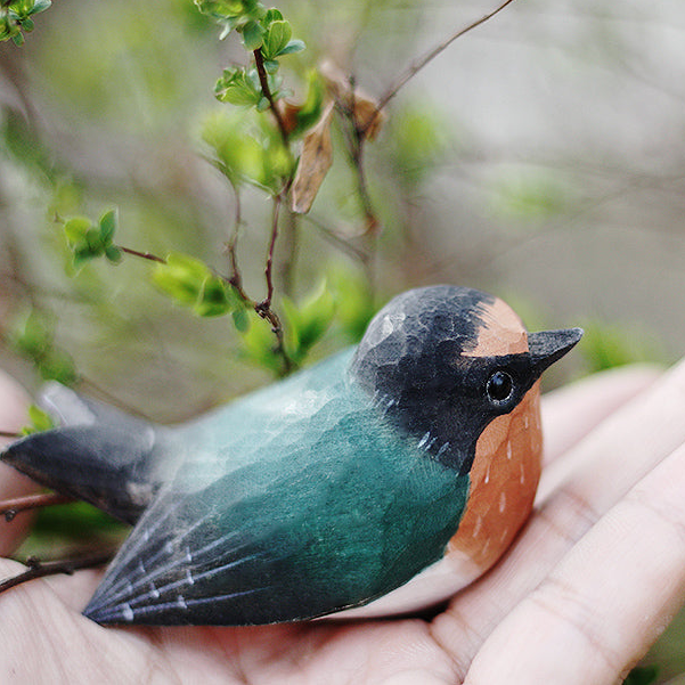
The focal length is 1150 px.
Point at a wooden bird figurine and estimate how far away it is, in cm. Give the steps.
Location: (321, 473)
Edges: (84, 610), (577, 341)
Size in pixels = √((577 − 84)² + (610 − 341)²) = 562 px
Real size ≈ 7.4 cm
Depth = focal length × real size ÷ size in pixels = 1150 × 7.4 ÷ 562 = 15.1 cm
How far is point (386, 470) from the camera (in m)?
0.15
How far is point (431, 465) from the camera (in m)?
0.15
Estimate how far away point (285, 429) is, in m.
0.15
